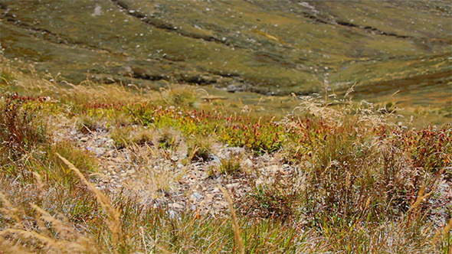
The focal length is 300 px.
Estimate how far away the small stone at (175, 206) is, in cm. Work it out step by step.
Edges: (167, 205), (183, 206)
Physical size ≈ 23.3 cm
Apparent size = √((183 − 167)² + (206 − 205)²) = 16 px
Depth = focal length × physical size / apparent size = 300 × 23.3 / 16 = 436.9 cm
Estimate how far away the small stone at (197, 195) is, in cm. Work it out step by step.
Edges: (190, 196), (203, 196)
Physical size ≈ 20.7 cm
Apparent size = 203 − 190 = 13 px
Depth = focal length × physical size / apparent size = 300 × 20.7 / 13 = 477.7 cm
